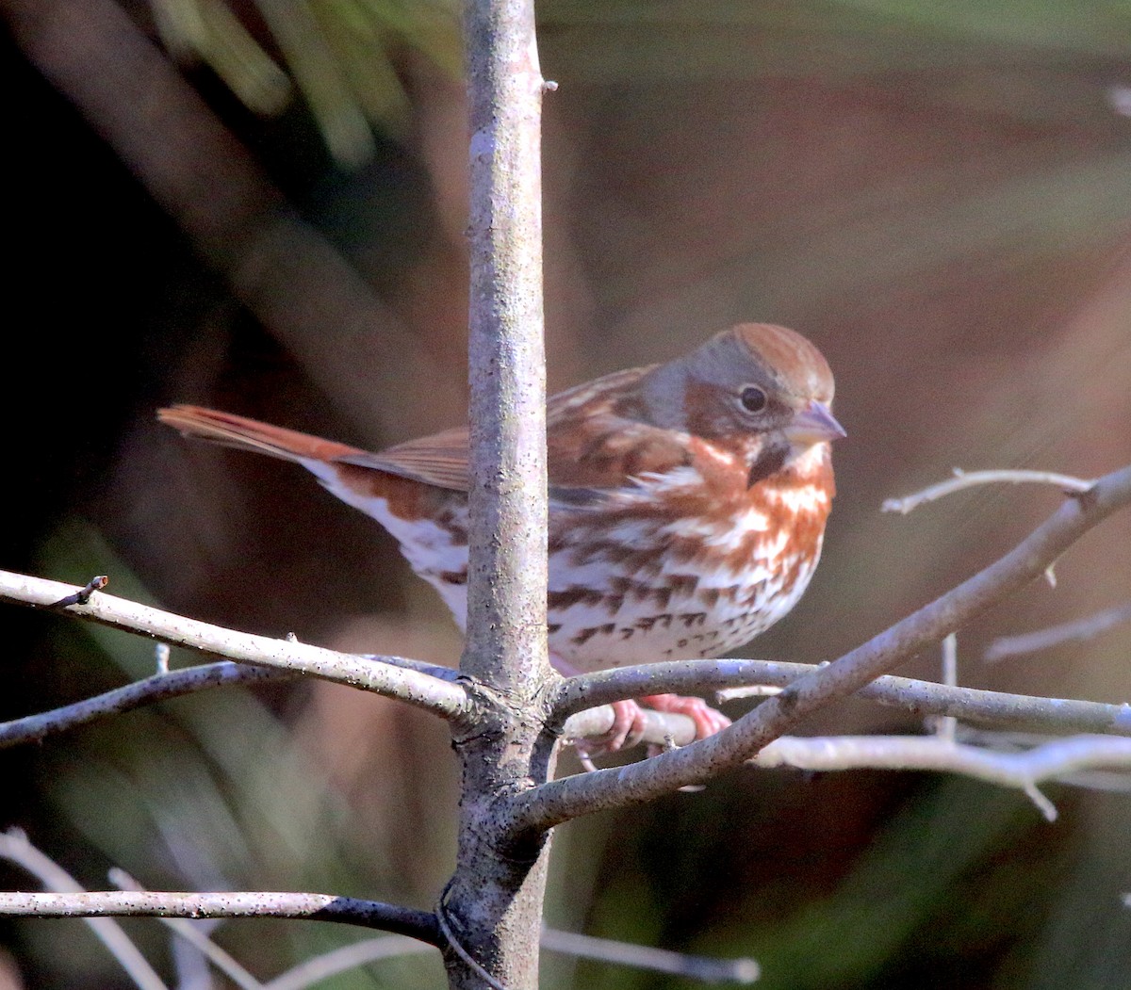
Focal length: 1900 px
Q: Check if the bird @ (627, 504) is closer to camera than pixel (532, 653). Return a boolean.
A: false
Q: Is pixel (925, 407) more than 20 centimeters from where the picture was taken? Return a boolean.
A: true
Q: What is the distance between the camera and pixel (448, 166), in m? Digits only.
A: 0.497
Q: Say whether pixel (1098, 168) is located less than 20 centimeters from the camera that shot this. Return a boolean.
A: false
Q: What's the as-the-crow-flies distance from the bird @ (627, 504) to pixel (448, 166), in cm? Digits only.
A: 10.7
